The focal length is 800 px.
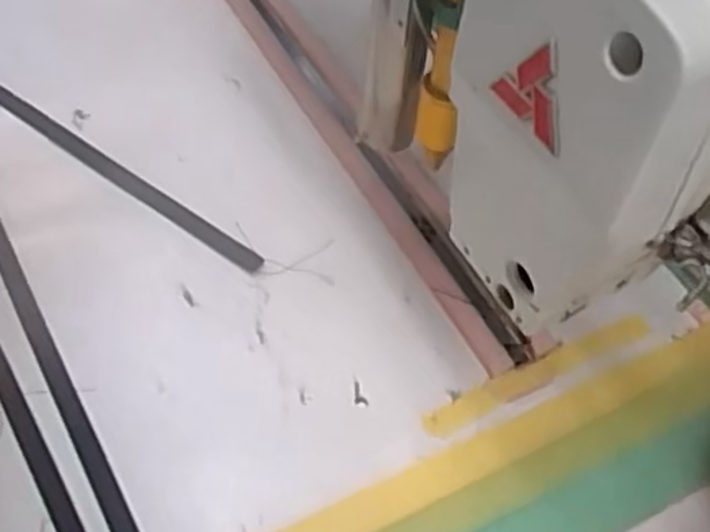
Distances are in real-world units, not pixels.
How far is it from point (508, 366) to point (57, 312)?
256 mm

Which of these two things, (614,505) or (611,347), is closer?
(614,505)

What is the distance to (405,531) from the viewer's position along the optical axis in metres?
0.40

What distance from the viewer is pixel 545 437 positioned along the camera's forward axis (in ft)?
1.40

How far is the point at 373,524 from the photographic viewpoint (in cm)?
39.6

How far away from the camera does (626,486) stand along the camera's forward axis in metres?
0.41

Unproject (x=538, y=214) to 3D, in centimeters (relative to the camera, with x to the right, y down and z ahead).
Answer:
(11.8, -3.4, 52.7)

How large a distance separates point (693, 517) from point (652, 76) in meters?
0.26

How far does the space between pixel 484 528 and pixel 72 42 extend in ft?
1.45

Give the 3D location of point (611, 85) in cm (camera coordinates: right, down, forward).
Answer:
(7.8, -5.5, 24.8)

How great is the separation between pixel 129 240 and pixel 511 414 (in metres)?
0.24

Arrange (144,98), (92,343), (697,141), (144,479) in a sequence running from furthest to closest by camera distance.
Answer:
(144,98) → (92,343) → (144,479) → (697,141)

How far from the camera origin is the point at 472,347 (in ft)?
1.49

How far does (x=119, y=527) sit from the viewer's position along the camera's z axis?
0.39 metres

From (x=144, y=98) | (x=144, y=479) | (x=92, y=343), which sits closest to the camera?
(x=144, y=479)

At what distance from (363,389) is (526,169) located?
189 millimetres

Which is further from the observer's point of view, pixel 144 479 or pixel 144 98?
pixel 144 98

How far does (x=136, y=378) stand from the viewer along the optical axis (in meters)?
0.43

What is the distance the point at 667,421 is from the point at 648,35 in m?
0.26

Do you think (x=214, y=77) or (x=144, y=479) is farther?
(x=214, y=77)

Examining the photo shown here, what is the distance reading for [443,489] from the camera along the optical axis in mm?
407

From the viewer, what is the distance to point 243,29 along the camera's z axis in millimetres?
602

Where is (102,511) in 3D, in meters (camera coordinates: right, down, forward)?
(-0.124, 0.120, 0.392)
